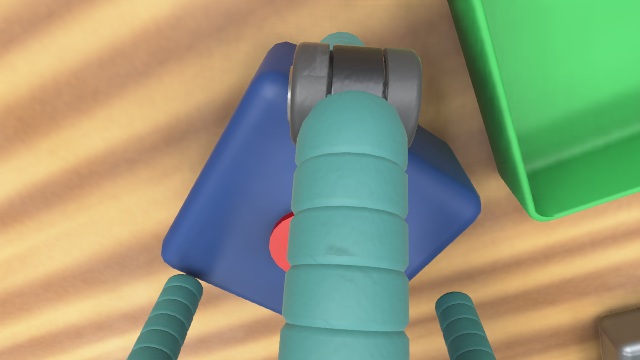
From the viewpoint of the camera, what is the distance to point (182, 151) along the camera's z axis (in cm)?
17.7

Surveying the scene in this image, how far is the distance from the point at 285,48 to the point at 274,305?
9.8cm

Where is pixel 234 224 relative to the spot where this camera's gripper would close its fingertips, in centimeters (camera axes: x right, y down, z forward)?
(-3.1, -0.2, 0.3)

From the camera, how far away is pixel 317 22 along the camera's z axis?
147 mm

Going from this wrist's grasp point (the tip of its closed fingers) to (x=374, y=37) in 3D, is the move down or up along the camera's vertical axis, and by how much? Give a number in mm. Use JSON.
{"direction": "up", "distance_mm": 73}

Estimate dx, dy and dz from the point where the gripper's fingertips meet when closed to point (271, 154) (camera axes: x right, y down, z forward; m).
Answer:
(-0.017, -0.025, -0.012)

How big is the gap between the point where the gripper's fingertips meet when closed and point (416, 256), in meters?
0.036

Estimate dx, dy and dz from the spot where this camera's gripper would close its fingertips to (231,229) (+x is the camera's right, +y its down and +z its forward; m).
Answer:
(-0.032, 0.000, 0.004)

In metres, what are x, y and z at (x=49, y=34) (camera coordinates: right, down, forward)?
(-0.106, -0.057, 0.151)

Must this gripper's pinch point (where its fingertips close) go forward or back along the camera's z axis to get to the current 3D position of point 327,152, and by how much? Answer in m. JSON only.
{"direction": "back", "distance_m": 0.087}

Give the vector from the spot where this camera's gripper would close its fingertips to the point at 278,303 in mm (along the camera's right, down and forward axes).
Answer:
(-18, 32, 23)

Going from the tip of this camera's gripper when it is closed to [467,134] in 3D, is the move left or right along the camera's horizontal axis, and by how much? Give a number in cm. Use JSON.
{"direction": "right", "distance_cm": 6.3}

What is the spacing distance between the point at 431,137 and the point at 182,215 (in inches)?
3.92

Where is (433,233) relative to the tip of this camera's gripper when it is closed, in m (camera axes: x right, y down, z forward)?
(0.037, 0.001, 0.003)

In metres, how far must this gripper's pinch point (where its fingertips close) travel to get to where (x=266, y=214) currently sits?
0.021

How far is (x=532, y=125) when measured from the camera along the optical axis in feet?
0.536

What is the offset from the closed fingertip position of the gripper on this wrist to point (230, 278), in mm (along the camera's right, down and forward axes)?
(-36, 20, 16)

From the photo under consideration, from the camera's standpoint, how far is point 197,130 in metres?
0.171

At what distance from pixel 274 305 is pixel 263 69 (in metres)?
0.092

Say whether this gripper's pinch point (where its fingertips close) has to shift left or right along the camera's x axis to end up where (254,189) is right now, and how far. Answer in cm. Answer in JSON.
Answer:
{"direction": "left", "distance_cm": 2.3}
